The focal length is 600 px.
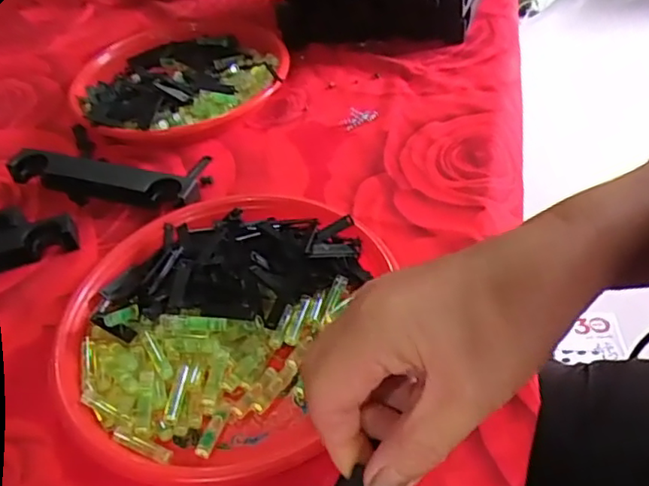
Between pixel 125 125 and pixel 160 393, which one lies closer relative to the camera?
pixel 160 393

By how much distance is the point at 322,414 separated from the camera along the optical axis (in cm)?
25.0

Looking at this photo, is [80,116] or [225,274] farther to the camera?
[80,116]

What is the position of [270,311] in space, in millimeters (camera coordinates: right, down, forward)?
(-40, 50, 440)

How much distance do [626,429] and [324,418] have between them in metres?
0.291

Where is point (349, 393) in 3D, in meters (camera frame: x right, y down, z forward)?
(0.010, 0.061, 0.244)

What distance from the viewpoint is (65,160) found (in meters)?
0.580

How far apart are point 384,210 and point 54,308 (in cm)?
29.4

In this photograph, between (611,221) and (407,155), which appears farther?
(407,155)

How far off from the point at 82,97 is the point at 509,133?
46.4cm

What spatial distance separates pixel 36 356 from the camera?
46.1cm

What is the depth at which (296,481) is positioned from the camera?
369mm

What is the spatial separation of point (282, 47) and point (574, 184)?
5.905 ft

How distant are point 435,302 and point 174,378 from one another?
0.246 m

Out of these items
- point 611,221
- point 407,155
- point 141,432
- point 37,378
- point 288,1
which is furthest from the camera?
point 288,1

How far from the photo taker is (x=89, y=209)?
1.925 feet

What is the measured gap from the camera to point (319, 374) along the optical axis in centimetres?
24.9

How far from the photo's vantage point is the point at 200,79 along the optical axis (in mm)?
639

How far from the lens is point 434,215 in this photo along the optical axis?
53.1 cm

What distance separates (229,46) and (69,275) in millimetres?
366

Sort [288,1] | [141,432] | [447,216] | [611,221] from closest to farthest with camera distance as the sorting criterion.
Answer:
[611,221], [141,432], [447,216], [288,1]

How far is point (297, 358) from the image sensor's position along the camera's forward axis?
431 mm

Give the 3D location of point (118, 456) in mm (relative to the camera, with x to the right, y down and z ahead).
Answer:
(-128, 133, 374)
